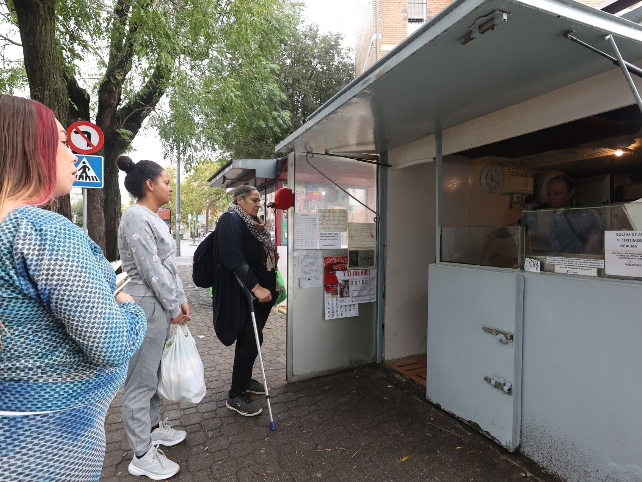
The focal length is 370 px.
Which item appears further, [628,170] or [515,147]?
[628,170]

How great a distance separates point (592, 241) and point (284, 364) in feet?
11.7

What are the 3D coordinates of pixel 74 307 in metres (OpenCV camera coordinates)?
(-0.69, 0.18, 1.01)

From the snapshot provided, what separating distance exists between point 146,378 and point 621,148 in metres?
5.21

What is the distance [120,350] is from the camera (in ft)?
3.69

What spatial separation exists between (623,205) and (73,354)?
2.85m

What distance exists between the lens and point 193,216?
179ft

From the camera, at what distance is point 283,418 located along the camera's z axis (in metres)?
3.35

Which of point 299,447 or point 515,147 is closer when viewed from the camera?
point 299,447

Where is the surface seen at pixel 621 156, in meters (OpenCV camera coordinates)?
(3.75, -1.05, 4.70)

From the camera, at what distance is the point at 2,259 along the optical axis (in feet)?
3.07

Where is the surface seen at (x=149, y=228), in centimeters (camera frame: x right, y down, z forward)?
(-113, -8, 240)

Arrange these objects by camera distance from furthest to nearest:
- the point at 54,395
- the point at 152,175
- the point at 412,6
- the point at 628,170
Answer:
1. the point at 412,6
2. the point at 628,170
3. the point at 152,175
4. the point at 54,395

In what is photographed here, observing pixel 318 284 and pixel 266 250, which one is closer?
pixel 266 250

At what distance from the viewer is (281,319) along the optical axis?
7.17m

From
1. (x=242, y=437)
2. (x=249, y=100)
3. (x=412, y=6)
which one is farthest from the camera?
(x=412, y=6)

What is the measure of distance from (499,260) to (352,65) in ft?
46.8

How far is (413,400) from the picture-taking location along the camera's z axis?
368cm

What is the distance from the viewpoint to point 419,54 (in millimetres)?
1914

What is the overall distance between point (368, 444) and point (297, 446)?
570 millimetres

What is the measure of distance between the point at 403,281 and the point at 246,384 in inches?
89.6

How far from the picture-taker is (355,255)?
4.41m

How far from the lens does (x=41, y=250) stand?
3.19ft
